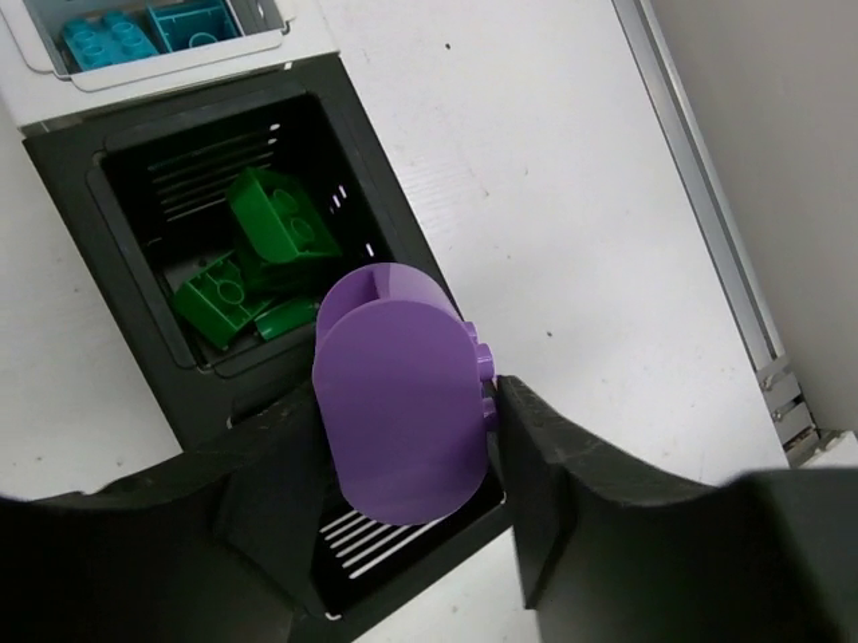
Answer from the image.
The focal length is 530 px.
[request] Is the breadth of the purple lego located at (400,367) smaller than 0.058 metres? Reply YES or NO.
[reply] YES.
[request] The green lego located at (275,213) and the purple lego located at (400,367): which is further from the camera? Reply in plain English.
[reply] The green lego is more distant.
[request] Determine the length of the purple lego located at (400,367). Roughly is fine. Reply in plain English.
[reply] I'd put the purple lego located at (400,367) at 0.07 metres.
